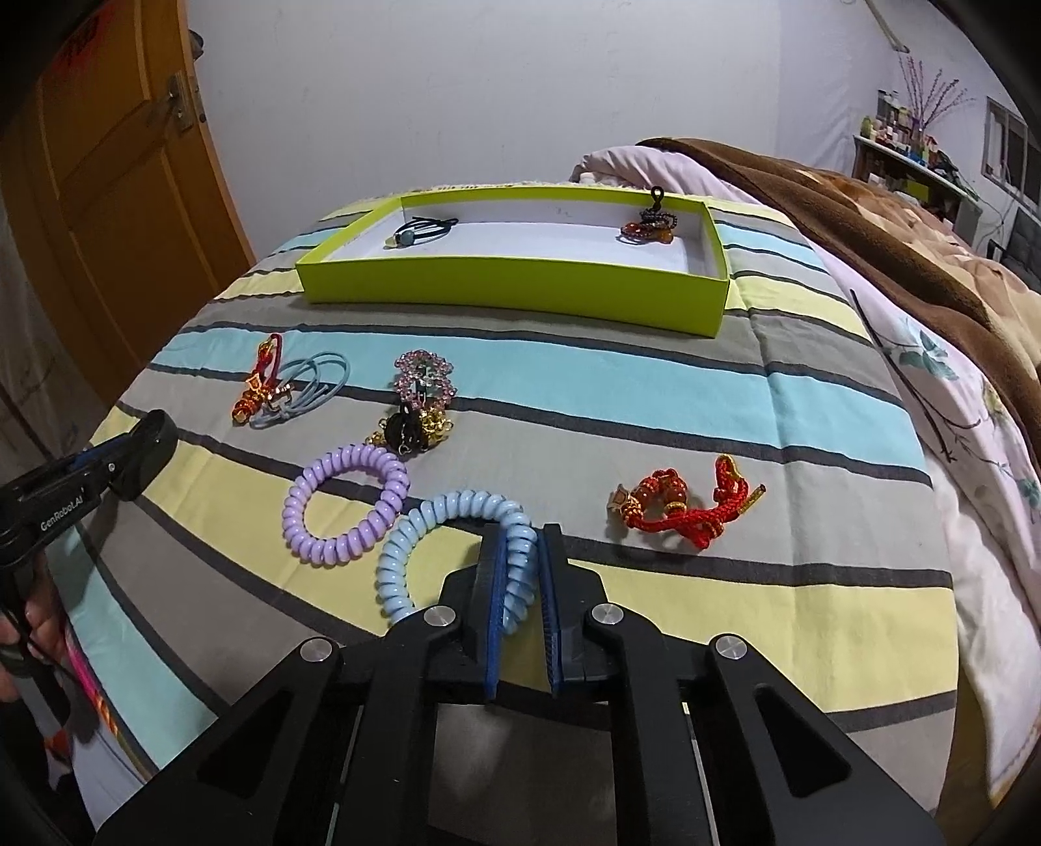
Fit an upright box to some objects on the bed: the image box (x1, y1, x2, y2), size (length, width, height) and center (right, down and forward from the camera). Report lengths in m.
- red braided bracelet: [608, 454, 766, 550], [0.047, 0.025, 0.022], [0.052, 0.025, 0.118] m

